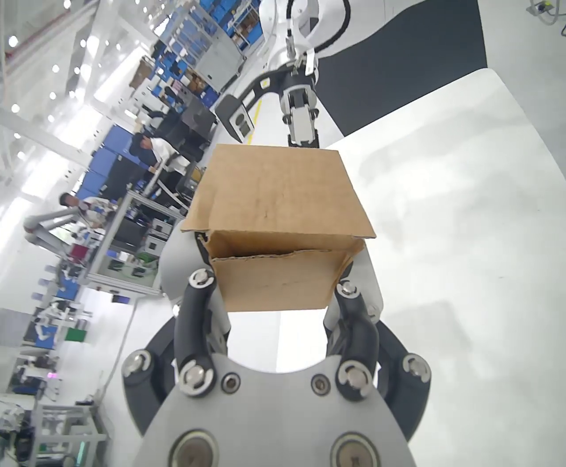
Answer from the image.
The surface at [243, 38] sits 221.0 inches from the camera.
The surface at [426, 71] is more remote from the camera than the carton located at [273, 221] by 33.1 inches.
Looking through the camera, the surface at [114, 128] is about 206.1 inches away.
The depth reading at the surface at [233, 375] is 2.4 inches.
